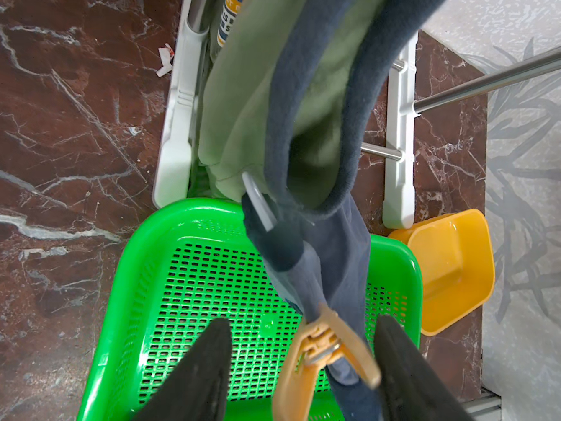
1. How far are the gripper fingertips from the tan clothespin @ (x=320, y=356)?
18 mm
